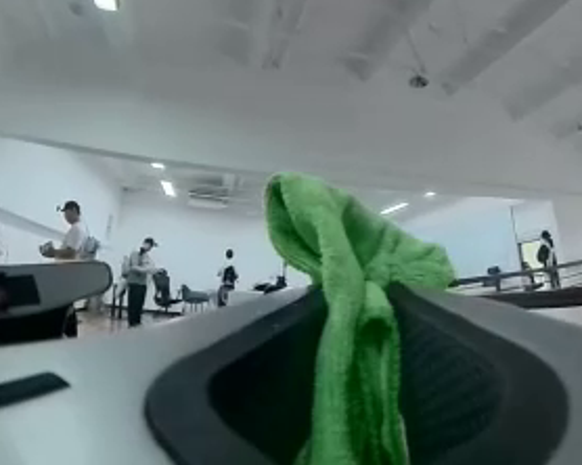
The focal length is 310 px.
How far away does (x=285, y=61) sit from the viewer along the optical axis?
3.363 meters

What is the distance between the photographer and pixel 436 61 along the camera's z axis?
3.264 m

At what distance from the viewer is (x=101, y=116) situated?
3.132 meters

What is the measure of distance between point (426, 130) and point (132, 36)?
379.0 centimetres

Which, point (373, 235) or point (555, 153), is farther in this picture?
point (555, 153)

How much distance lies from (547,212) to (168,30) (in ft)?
20.123

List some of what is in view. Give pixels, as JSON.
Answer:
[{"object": "green cloth", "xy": [354, 388]}]

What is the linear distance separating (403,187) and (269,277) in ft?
10.489

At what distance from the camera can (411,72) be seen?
11.503 ft

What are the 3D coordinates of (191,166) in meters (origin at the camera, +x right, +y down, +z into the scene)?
(-1.082, -0.664, 3.365)

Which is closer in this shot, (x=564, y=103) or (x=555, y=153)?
(x=564, y=103)

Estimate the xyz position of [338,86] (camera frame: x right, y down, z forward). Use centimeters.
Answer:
(54.4, -177.1, 354.9)

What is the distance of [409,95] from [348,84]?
887mm

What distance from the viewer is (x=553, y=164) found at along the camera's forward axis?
4.045 meters

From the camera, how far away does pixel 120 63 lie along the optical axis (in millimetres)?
3170

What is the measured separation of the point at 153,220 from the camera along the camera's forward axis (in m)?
5.772

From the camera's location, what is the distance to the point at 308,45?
310.7cm

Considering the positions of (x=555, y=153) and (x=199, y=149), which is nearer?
(x=199, y=149)
